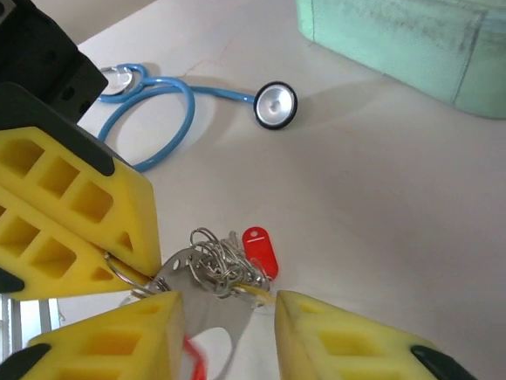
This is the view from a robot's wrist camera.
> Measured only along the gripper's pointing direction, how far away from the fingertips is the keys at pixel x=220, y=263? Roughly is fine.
3 centimeters
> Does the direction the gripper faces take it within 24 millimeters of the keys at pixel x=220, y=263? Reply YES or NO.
YES
